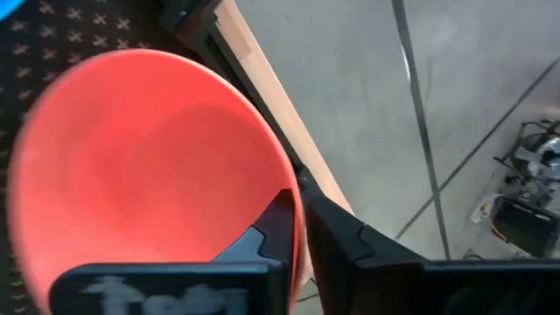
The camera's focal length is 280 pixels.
Of pixel (362, 108) and pixel (491, 268), the camera is closer to pixel (491, 268).
The distance from the camera to pixel (444, 239) is 2.8 m.
The camera's distance to pixel (542, 143) comes out to 2.9 m.
Straight-line distance, pixel (480, 165) to pixel (542, 143): 0.9 m.
The depth at pixel (480, 165) is 2.7 m.
The photo places pixel (241, 75) at a depth of 0.2 m.
